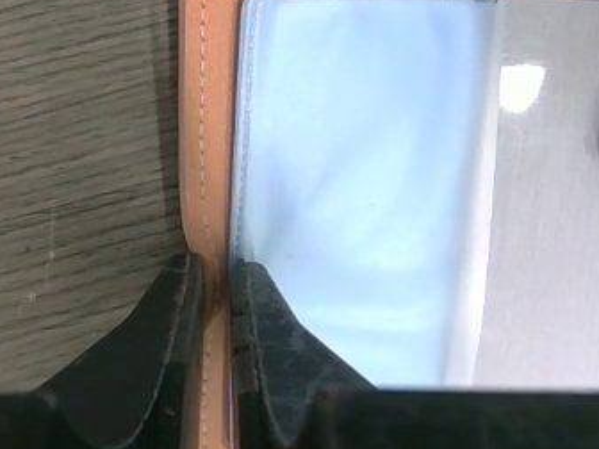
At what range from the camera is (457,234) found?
16.3cm

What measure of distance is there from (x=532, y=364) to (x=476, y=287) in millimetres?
24

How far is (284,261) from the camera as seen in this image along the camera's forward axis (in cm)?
15.4

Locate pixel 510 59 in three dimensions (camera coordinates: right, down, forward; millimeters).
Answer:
(42, -33, 157)

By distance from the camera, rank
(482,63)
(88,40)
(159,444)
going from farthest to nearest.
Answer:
(482,63), (88,40), (159,444)

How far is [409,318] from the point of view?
0.542 ft

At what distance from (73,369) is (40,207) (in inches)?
2.34

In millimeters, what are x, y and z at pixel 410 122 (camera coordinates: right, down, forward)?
(22, -20, 154)

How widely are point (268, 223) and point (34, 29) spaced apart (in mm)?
57

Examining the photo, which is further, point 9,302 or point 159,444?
point 9,302

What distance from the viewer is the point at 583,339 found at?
7.04 inches

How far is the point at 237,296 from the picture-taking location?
124mm

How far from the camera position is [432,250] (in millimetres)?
163

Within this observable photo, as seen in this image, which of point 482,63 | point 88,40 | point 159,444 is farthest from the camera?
point 482,63

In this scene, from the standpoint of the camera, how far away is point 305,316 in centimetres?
15.8

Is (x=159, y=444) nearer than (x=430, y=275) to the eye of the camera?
Yes

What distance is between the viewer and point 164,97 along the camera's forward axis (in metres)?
0.142

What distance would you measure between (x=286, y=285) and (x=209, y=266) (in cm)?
1.6

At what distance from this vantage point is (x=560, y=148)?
164 millimetres

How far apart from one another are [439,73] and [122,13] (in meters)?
0.063

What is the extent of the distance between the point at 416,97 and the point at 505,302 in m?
0.050

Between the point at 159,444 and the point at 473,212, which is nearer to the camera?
the point at 159,444

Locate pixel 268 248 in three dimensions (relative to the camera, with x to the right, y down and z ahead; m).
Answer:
(-0.007, 0.005, 0.153)
